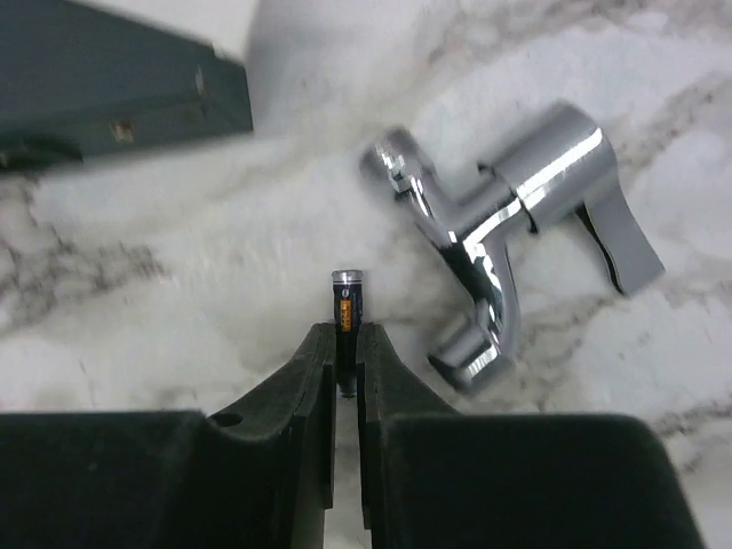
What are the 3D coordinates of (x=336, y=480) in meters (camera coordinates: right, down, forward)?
(-0.011, 0.072, 0.157)

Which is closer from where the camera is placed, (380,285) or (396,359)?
(396,359)

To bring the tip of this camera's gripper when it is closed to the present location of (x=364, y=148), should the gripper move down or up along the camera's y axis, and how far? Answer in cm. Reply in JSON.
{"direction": "up", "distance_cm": 6.3}

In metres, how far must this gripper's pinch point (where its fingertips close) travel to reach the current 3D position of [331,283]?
0.020

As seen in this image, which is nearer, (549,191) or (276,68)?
(549,191)

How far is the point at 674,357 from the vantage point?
0.151 meters

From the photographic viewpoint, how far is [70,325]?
15.8 centimetres

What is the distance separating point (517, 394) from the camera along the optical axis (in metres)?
0.154

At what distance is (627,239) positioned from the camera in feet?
0.459

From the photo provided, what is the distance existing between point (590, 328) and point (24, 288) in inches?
7.84

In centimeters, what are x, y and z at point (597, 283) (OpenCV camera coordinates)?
(7.7, 0.2, 15.1)

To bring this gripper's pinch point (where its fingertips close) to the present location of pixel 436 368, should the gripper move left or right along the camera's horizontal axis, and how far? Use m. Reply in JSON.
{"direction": "right", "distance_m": 0.027}

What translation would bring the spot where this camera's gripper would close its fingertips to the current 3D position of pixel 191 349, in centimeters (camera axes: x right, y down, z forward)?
(-5.6, 0.6, 0.8)

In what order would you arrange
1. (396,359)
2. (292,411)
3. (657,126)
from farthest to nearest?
(657,126)
(396,359)
(292,411)

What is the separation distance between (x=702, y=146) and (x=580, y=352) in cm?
8.0

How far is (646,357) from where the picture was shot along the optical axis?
152mm

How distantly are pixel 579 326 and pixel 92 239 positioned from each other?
0.172m

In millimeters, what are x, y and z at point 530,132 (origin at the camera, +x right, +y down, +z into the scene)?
(46, -41, 128)

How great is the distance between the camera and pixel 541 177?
0.124m

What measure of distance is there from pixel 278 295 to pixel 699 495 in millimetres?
161

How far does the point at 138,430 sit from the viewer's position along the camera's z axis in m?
0.034

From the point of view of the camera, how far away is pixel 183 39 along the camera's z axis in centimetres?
10.9

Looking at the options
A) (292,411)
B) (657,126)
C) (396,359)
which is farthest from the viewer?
(657,126)

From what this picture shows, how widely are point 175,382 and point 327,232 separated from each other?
0.076 meters

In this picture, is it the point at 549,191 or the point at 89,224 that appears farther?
the point at 89,224

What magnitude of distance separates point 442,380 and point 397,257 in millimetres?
45

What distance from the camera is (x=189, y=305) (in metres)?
0.157
